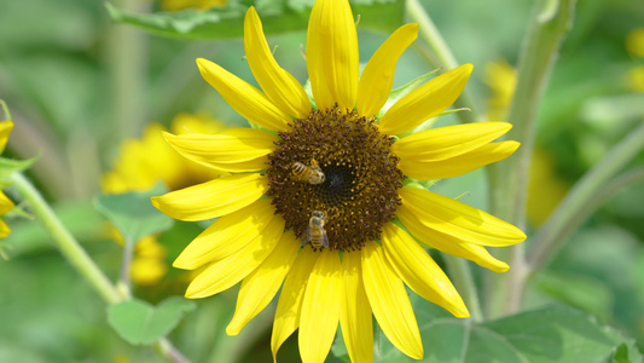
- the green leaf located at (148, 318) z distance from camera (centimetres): 43.8
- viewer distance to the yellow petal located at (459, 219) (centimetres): 40.3
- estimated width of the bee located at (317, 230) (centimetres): 0.7
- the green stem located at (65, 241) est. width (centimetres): 0.7
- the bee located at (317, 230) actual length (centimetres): 1.3
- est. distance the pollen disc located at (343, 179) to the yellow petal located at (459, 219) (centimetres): 5.8
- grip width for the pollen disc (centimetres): 4.9
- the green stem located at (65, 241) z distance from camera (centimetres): 44.4
